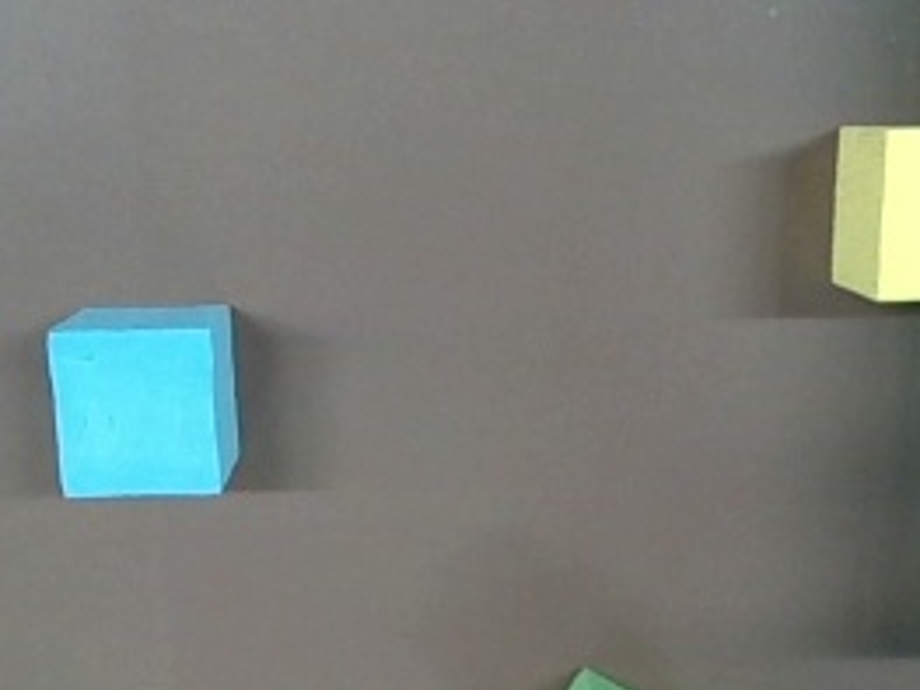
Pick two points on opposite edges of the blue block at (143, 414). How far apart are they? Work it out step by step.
Actual size ~ 6.8 cm
Opposite edges: (138, 310), (148, 496)
Size in the image = sqrt((148 - 138)**2 + (496 - 310)**2) = 186 px
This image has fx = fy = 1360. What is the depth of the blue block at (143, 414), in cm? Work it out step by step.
Depth = focal length * actual size / size in the image = 1360 * 6.8 / 186 = 49.7 cm
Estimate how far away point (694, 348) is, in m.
0.540
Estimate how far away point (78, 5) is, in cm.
51.2
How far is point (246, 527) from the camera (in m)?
0.564
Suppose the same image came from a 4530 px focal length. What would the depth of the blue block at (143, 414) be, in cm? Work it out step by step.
Depth = focal length * actual size / size in the image = 4530 * 6.8 / 186 = 165.6 cm
